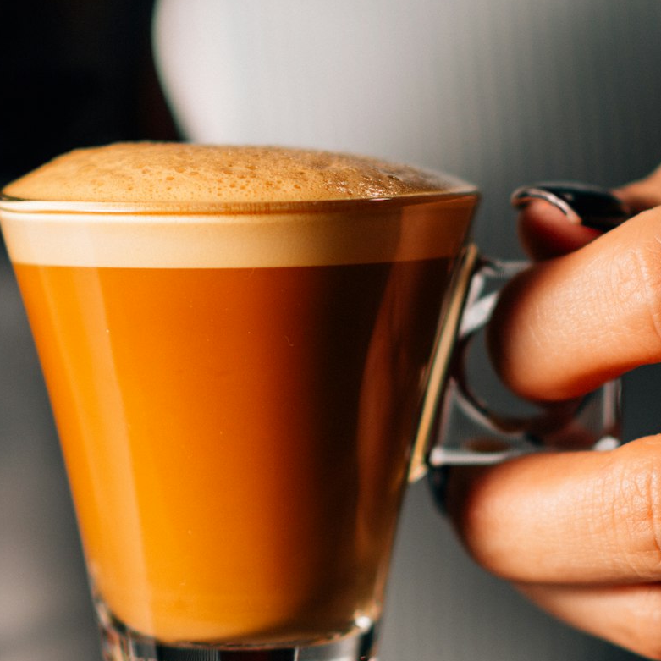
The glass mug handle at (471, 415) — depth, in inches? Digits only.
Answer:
11.1
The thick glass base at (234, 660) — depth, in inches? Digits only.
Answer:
10.0
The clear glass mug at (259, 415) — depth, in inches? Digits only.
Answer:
9.6
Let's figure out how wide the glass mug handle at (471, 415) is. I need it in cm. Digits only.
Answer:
2.8
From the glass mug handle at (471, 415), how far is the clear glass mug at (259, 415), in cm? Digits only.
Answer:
5.4
